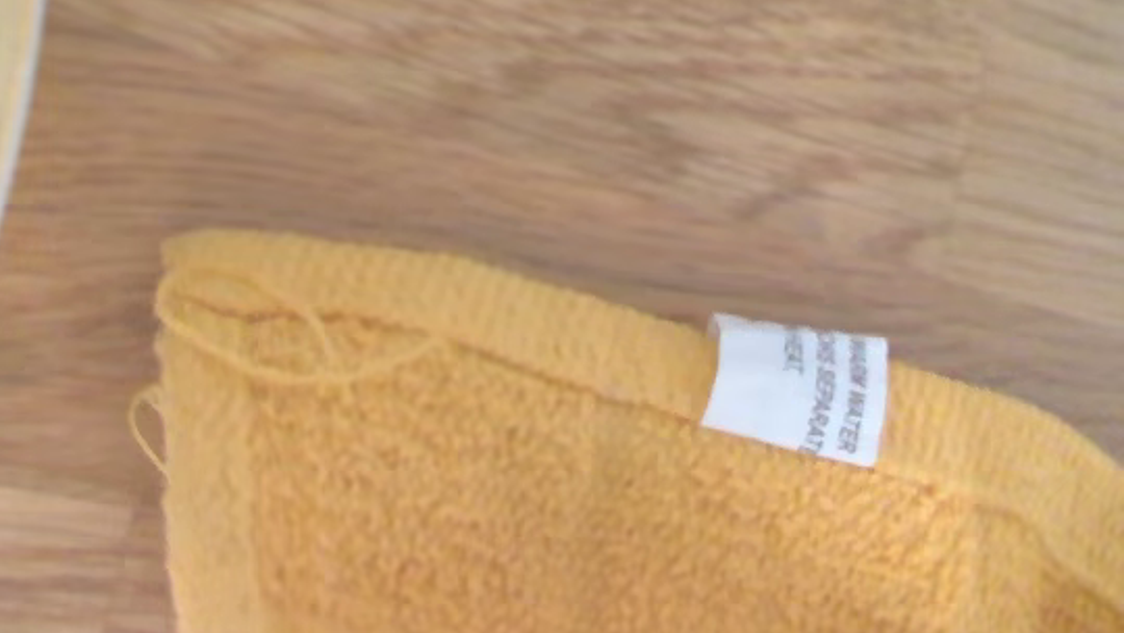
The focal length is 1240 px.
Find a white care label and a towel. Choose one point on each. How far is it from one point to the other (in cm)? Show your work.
White care label: at (794, 392), depth ~ 15.3 cm
Towel: at (583, 596), depth ~ 15.0 cm
Offset in the image plane ~ 3.6 cm
Depth offset = 15.3 - 15.0 = 0.3 cm
Total distance = sqrt(offset in the image plane**2 + depth offset**2) = sqrt(3.6**2 + 0.3**2) = 3.6 cm
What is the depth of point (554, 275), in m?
0.157
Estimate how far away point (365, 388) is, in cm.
14.2
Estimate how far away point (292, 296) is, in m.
0.139
